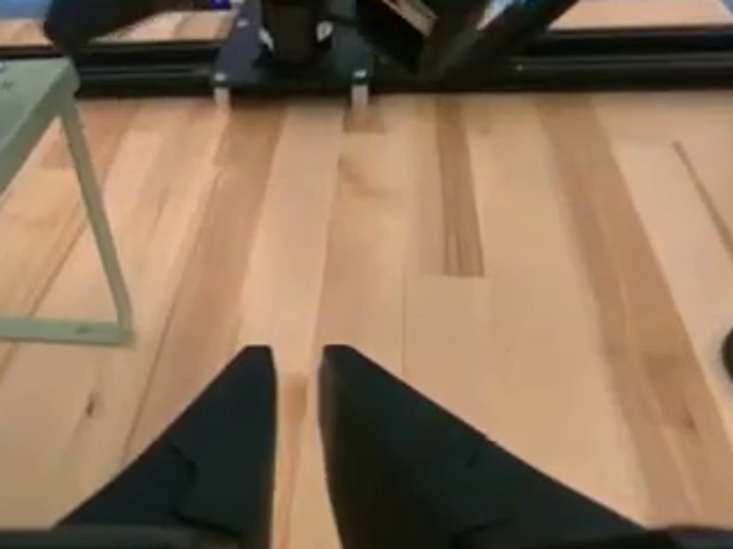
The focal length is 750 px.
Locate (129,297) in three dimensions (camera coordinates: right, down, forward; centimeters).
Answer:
(-14.0, 1.4, 42.4)

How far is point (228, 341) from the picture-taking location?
1.304 ft

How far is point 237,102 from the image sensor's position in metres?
0.61

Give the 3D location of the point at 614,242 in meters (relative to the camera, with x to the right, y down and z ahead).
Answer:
(0.140, -0.019, 0.462)

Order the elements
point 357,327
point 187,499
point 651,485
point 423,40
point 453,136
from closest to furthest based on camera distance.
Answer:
point 187,499 < point 423,40 < point 651,485 < point 357,327 < point 453,136

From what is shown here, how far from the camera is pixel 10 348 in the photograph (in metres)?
0.39

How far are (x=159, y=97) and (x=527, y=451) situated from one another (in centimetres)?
43.3

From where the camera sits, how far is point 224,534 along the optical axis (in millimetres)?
56

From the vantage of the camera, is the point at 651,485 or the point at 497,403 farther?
the point at 497,403

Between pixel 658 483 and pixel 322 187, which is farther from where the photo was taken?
pixel 322 187

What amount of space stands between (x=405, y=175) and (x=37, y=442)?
29.6 centimetres

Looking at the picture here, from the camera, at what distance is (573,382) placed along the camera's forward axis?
1.244ft

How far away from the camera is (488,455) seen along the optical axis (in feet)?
0.25

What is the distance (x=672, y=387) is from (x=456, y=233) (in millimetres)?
149

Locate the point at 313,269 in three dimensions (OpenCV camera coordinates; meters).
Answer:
(-0.033, -0.003, 0.443)

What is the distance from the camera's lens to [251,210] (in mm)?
489

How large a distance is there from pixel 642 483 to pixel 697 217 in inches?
8.12

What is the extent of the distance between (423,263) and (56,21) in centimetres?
27.9

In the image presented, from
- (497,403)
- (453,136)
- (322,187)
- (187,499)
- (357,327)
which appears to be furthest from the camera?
(453,136)

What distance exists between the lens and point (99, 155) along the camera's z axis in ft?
1.80

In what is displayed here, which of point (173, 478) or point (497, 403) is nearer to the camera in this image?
point (173, 478)

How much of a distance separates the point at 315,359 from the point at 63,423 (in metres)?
0.13

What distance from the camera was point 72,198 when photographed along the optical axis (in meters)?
0.50
